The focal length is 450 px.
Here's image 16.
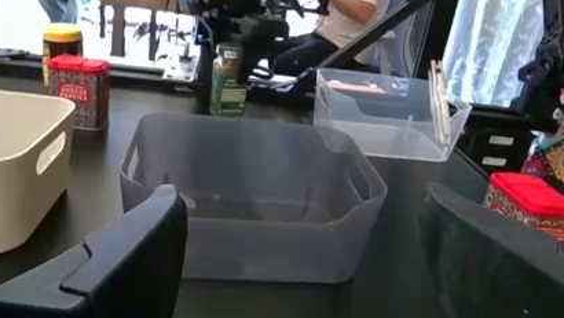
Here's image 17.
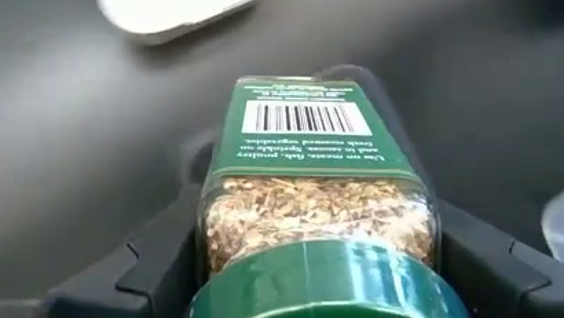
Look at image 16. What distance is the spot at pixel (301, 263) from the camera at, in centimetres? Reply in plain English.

It's about 39.8 cm away.

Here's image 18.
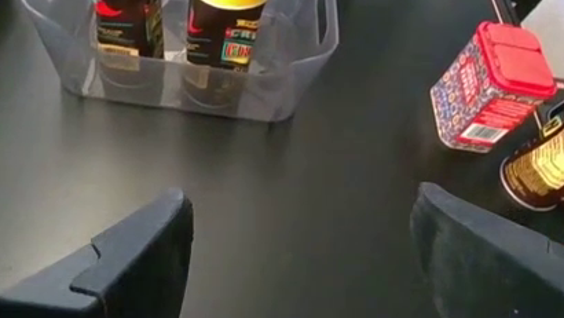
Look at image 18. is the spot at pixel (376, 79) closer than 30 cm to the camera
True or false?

false

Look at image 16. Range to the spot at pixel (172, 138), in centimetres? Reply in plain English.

Depth: 45.9 cm.

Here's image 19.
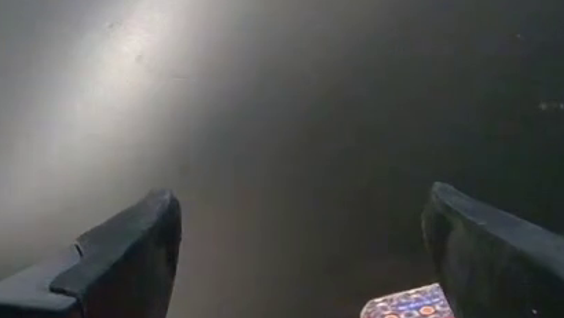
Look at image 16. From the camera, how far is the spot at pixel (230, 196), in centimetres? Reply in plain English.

Close to 49.7 cm.

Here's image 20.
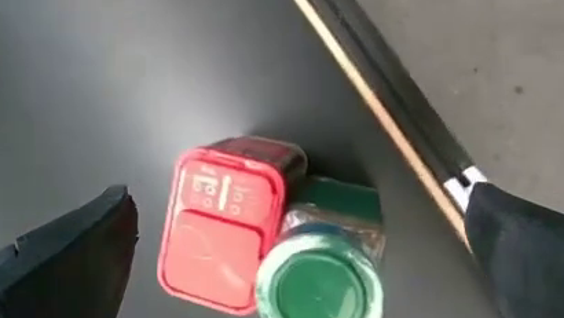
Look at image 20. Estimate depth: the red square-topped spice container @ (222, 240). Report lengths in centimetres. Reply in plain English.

I'd say 18.5 cm.

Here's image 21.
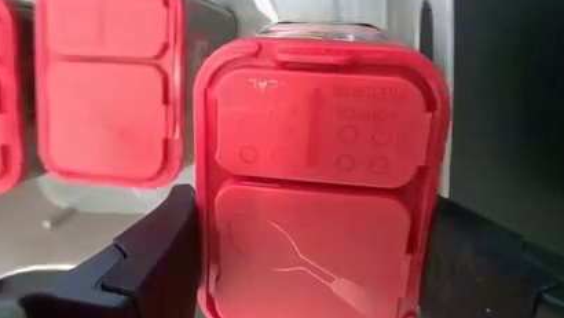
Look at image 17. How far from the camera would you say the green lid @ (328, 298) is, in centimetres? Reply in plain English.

I'd say 5.7 cm.

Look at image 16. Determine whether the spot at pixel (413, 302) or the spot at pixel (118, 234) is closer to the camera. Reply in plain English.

The nearer one is the spot at pixel (118, 234).

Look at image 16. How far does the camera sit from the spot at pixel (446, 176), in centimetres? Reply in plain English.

Maybe 66.4 cm.

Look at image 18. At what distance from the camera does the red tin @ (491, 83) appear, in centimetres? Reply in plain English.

About 31.2 cm.

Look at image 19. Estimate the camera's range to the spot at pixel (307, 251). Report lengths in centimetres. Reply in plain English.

The spot at pixel (307, 251) sits about 28.1 cm away.

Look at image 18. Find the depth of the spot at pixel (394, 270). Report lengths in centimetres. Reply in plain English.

30.3 cm.

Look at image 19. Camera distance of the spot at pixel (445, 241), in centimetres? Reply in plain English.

Somewhere near 9.7 cm.

